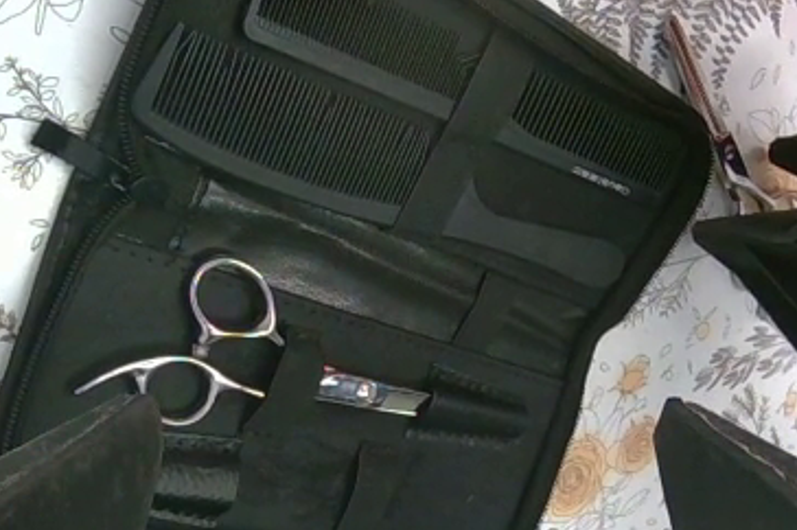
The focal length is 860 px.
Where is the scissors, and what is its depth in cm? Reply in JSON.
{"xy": [338, 388], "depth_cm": 29.9}
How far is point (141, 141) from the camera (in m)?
0.24
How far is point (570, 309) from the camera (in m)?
0.35
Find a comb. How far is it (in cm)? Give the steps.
Pixel: (241, 114)
Endpoints: (255, 183), (301, 76)
Apparent size = sqrt((301 - 255)^2 + (183 - 76)^2) = 116 px
Physical size: about 3.4 cm
Depth = focal length * physical size / apparent size = 860 * 3.4 / 116 = 25.2 cm
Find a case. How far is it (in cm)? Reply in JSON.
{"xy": [456, 187], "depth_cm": 29.5}
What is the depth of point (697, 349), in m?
0.42
